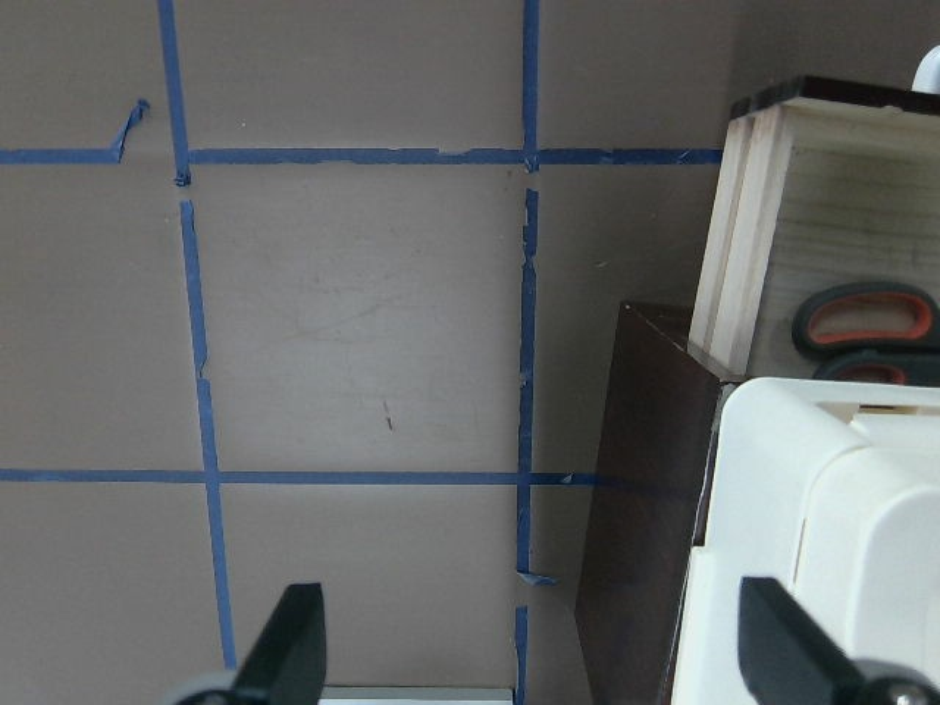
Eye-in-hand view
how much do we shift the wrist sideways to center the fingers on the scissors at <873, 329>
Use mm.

Right: 200 mm

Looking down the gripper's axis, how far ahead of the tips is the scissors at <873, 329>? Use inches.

8.4 in

